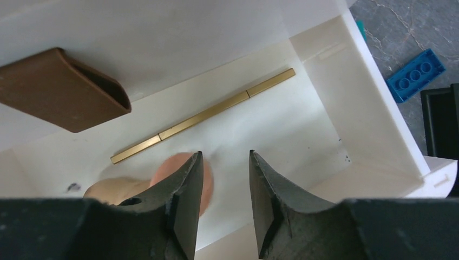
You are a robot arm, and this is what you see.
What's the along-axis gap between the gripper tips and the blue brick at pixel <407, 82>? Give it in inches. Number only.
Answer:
5.1
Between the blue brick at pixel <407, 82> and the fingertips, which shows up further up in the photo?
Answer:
the blue brick at pixel <407, 82>
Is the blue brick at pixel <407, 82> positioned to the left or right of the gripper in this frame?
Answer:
right
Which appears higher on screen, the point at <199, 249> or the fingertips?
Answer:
the fingertips
